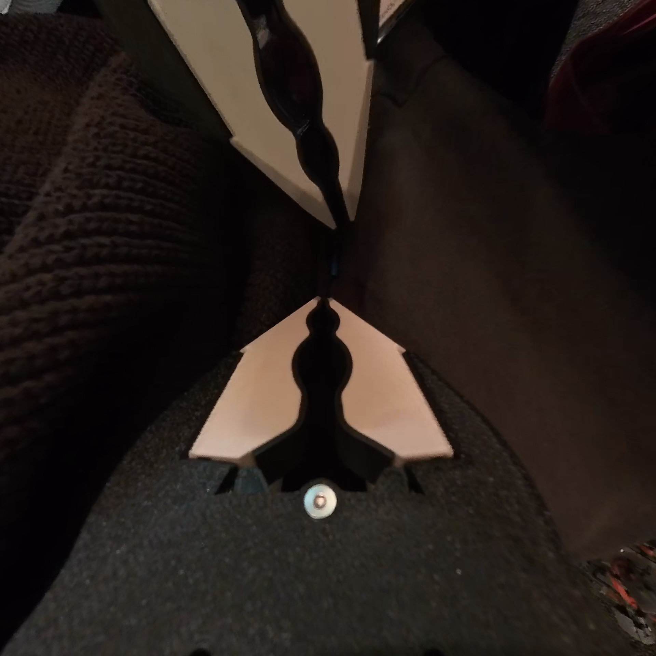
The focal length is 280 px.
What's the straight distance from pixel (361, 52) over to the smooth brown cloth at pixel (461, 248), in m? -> 0.091 m.
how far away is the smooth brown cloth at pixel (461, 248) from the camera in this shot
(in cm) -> 14.0 cm.
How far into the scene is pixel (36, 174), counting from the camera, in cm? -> 11.9 cm.
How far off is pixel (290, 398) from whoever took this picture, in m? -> 0.078 m.
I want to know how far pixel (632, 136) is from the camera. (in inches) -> 4.8 in.
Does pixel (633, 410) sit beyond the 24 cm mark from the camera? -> No.
